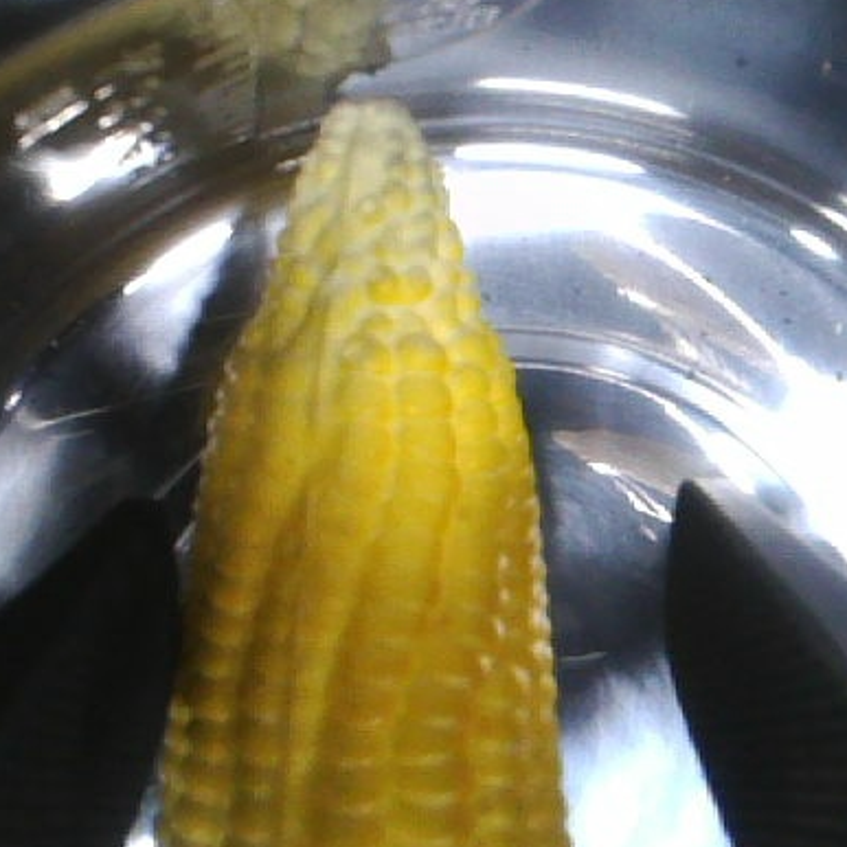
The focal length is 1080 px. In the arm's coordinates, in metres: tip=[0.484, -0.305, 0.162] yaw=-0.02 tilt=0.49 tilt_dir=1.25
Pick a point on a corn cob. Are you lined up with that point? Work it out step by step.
Corn cob: at (365, 707)
Where the gripper would land: (423, 560)
Error right in the picture: about -0.009 m
Error up in the picture: about -0.009 m
Picture right, in the arm's axes = (cos(yaw), sin(yaw)) = (cos(-0.02), sin(-0.02)) = (1.000, -0.020)
Picture up, in the arm's axes = (-sin(yaw), cos(yaw)) = (0.020, 1.000)
Move = error right * picture right + error up * picture up = -0.009 * (1.000, -0.020) + (-0.009) * (0.020, 1.000) = (-0.009, -0.009) m
New position = tip + move = (0.484, -0.305) + (-0.009, -0.009) = (0.475, -0.314) m
Length of the move = sqrt((-0.009)^2 + (-0.009)^2) = 0.013 m
Lined up (within 0.02 m)? 0.013 < 0.02, so yes
